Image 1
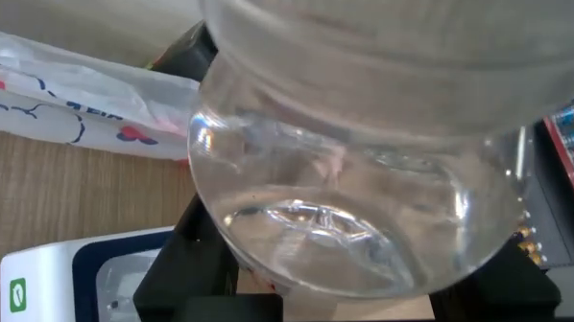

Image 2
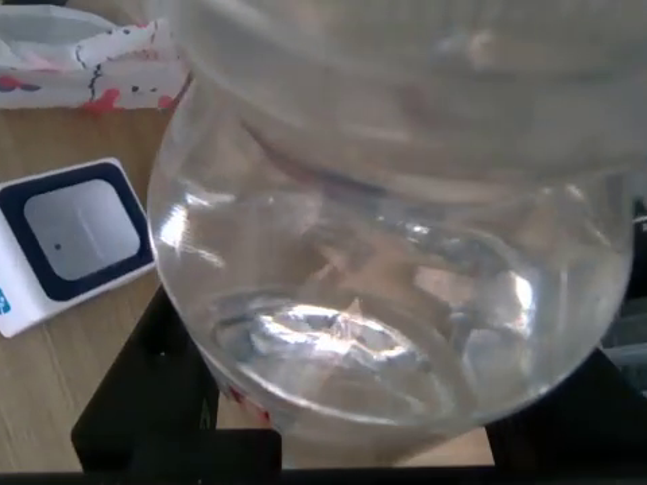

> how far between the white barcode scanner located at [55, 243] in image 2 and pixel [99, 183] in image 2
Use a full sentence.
Pixel [99, 183] in image 2 lies at a distance from the white barcode scanner located at [55, 243] in image 2 of about 0.059 m.
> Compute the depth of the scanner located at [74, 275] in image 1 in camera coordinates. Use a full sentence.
The depth at the scanner located at [74, 275] in image 1 is 0.179 m.
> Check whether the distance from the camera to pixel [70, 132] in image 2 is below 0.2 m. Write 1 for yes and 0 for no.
0
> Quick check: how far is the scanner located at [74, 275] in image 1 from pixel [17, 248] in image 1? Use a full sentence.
Pixel [17, 248] in image 1 lies at a distance from the scanner located at [74, 275] in image 1 of about 0.062 m.
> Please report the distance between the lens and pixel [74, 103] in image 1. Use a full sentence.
Relative to the camera, pixel [74, 103] in image 1 sits at a depth of 0.207 m.
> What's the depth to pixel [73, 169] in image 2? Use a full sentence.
The z-distance from the camera to pixel [73, 169] in image 2 is 0.316 m.
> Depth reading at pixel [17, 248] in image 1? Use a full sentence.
The camera is separated from pixel [17, 248] in image 1 by 0.207 m.
